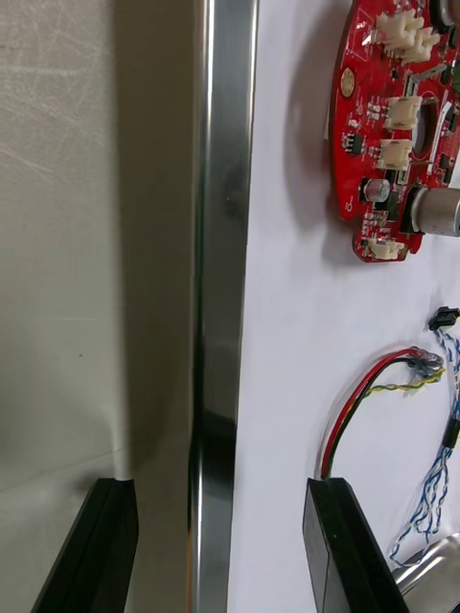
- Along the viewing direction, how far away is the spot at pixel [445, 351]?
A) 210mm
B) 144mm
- A) 210mm
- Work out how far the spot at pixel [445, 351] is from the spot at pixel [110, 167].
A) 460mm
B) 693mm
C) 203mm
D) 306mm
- C) 203mm
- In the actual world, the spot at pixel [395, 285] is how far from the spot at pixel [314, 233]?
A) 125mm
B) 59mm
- B) 59mm
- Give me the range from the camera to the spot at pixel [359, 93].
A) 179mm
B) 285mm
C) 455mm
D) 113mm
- D) 113mm
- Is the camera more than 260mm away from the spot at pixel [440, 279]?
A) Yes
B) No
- B) No
